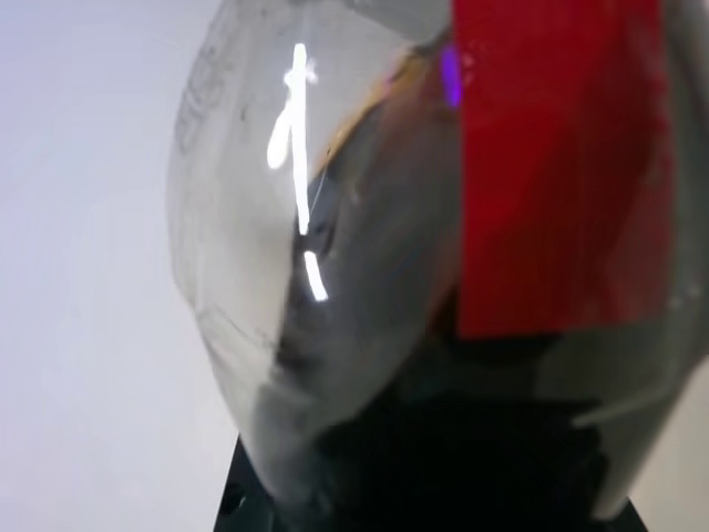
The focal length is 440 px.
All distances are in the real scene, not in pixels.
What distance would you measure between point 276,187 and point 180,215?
0.143ft

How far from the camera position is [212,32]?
0.184 metres

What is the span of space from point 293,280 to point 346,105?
7.9cm

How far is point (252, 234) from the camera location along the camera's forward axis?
0.187m

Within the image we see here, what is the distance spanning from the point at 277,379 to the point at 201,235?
0.070 m

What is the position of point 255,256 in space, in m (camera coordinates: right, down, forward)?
(-0.043, -0.005, 0.186)

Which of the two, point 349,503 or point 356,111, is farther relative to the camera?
point 356,111

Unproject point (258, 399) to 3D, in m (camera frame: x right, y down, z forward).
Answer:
(-0.040, 0.054, 0.181)

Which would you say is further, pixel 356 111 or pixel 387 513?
pixel 356 111

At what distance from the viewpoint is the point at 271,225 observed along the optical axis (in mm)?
186

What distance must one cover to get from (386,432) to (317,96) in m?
0.161

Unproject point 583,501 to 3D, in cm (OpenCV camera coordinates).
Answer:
(3.2, 3.3, 6.1)

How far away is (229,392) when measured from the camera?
0.191 meters

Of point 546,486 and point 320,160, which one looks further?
point 320,160

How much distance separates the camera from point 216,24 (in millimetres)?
184

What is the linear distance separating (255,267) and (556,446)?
145 millimetres

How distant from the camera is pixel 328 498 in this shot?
6.0 cm

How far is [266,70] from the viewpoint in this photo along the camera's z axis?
0.615ft

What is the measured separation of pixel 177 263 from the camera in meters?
0.192

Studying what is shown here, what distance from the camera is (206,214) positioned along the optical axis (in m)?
0.189

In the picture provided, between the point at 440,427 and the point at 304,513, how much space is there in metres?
0.023
